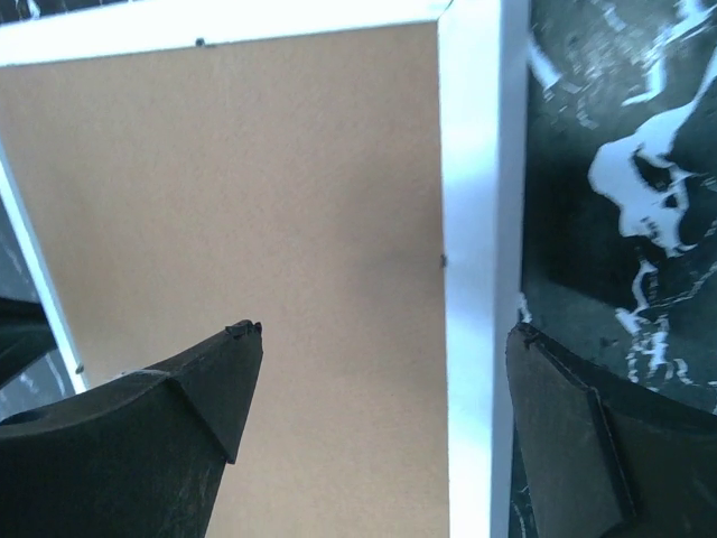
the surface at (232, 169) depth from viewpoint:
21 cm.
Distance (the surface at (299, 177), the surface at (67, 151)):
17 cm.
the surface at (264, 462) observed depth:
29 cm.
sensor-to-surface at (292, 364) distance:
24 cm.
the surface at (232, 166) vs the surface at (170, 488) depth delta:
12 cm.
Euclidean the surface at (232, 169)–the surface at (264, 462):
17 cm.
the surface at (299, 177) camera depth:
19 cm.
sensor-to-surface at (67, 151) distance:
29 cm.
